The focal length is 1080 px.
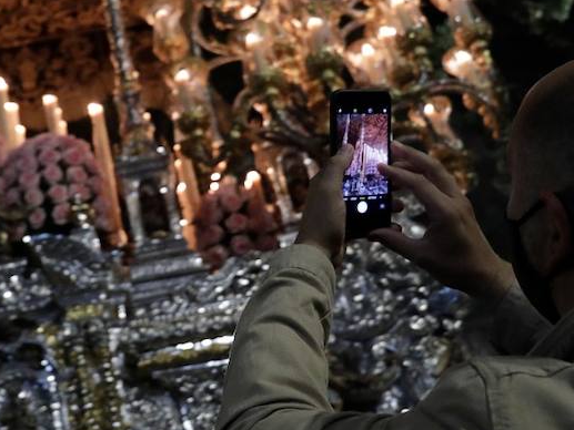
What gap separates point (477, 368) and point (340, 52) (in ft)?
11.5

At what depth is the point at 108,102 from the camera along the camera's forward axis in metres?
7.79

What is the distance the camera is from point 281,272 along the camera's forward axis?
1258 millimetres

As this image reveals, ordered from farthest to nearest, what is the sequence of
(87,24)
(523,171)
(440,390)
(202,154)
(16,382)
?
(87,24)
(202,154)
(16,382)
(523,171)
(440,390)

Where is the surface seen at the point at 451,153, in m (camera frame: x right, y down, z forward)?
(0.64, -0.25, 4.42)

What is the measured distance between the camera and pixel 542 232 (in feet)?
4.06

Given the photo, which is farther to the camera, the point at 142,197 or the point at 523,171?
the point at 142,197

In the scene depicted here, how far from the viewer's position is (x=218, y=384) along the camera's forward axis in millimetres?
3588

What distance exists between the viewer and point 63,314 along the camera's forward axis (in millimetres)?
3603

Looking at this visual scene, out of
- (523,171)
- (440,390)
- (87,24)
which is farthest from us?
(87,24)

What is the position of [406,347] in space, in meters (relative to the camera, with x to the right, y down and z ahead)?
(0.39, 0.44, 3.73)

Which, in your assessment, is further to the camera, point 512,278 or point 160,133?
point 160,133

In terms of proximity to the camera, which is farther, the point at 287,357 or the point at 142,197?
the point at 142,197

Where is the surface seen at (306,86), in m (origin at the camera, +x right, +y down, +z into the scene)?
(0.08, -0.52, 4.43)

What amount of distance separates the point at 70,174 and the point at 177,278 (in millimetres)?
589

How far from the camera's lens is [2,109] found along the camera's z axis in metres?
5.65

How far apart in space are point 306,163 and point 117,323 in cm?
122

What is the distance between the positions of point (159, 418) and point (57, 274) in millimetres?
588

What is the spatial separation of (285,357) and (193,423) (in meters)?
2.45

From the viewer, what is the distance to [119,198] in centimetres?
666

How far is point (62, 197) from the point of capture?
156 inches

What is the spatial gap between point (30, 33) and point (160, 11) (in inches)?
119

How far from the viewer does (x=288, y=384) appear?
3.77ft
